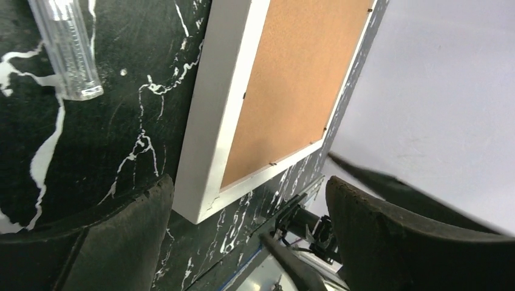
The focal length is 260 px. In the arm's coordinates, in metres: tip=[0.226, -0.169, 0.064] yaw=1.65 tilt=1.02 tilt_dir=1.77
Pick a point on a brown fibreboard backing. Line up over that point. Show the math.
Brown fibreboard backing: at (313, 27)
Going straight down, the gripper lands at: (203, 157)
Error right in the picture ≈ 0.159 m
Error up in the picture ≈ 0.030 m
Picture right, in the arm's axes = (cos(yaw), sin(yaw)) = (cos(1.65), sin(1.65)) = (-0.079, 0.997)
Picture up, in the arm's axes = (-sin(yaw), cos(yaw)) = (-0.997, -0.079)
Move = error right × picture right + error up × picture up = 0.159 × (-0.079, 0.997) + 0.030 × (-0.997, -0.079) = (-0.042, 0.156) m
New position = tip + move = (0.226, -0.169) + (-0.042, 0.156) = (0.184, -0.013) m
Distance to move = √((-0.042)² + 0.156²) = 0.162 m
Lined up to begin with (within 0.02 m)? 0.162 ≥ 0.02, so no
